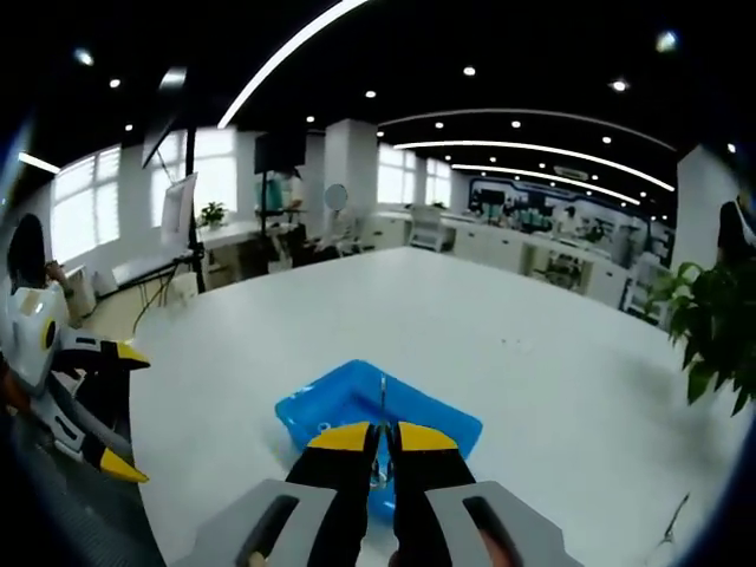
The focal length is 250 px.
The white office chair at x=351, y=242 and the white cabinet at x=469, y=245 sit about 127.7 cm from each other.
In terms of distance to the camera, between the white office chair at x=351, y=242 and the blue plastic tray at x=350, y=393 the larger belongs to the white office chair.
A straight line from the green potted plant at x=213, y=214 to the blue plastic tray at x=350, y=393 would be 315.0 cm long.
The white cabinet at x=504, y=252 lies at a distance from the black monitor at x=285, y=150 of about 221.3 cm.
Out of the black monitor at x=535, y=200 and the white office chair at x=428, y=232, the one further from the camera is the black monitor.
